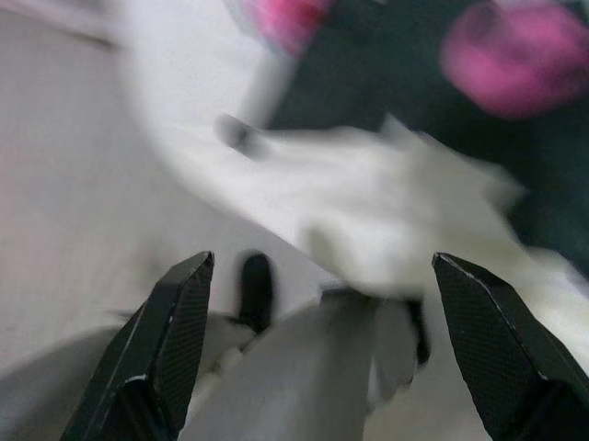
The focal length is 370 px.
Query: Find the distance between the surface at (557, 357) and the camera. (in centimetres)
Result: 6.9cm
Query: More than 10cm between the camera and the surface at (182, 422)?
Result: No
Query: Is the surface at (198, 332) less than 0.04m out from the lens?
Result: No
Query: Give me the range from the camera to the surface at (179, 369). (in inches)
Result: 3.1in
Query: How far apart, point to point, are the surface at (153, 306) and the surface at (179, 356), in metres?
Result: 0.012m
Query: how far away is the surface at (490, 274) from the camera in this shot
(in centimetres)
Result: 9.3cm
